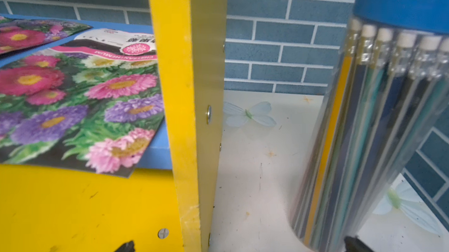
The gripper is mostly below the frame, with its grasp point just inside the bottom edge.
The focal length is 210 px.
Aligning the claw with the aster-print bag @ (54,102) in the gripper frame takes 3.8 inches left and 1.9 inches up.
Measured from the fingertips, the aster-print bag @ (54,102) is 4.6 inches away.
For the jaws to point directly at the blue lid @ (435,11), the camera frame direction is up.
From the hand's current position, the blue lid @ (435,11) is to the right.
